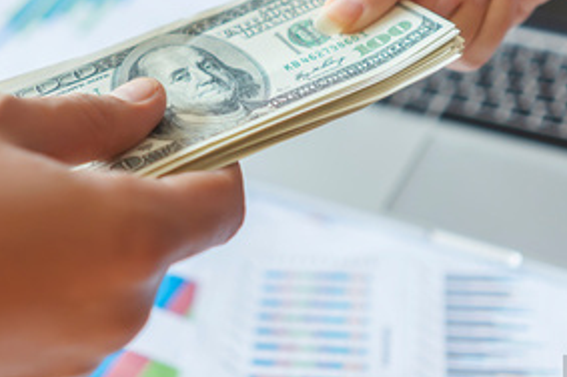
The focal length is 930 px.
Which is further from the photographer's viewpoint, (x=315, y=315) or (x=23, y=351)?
(x=315, y=315)

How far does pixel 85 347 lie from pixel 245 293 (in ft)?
0.79

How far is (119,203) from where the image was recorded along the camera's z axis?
0.34 metres

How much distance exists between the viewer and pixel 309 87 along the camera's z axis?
48 centimetres

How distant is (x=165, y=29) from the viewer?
0.52 meters

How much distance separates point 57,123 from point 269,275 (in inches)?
9.7

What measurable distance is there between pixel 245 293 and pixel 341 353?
0.07 metres

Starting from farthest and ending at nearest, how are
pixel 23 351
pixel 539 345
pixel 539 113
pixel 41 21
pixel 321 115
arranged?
pixel 41 21 > pixel 539 113 > pixel 539 345 > pixel 321 115 > pixel 23 351

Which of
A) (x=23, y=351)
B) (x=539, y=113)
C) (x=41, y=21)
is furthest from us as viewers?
(x=41, y=21)

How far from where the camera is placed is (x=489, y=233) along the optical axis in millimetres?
603

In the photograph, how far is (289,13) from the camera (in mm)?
538

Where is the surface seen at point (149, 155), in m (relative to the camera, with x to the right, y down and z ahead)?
(-0.06, -0.02, 0.43)

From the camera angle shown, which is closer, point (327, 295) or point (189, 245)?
point (189, 245)

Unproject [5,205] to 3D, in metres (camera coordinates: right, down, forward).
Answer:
(-0.10, 0.01, 0.32)

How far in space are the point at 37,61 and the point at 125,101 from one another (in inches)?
15.4

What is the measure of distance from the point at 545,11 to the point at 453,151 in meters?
0.17

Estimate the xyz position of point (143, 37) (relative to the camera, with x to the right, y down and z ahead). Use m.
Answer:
(-0.08, -0.08, 0.51)

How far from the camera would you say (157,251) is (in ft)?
1.16

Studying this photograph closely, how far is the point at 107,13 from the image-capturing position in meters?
0.84

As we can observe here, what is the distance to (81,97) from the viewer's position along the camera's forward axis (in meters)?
0.40

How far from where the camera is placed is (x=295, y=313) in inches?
22.5

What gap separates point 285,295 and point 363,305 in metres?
0.05

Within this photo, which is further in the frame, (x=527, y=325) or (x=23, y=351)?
(x=527, y=325)
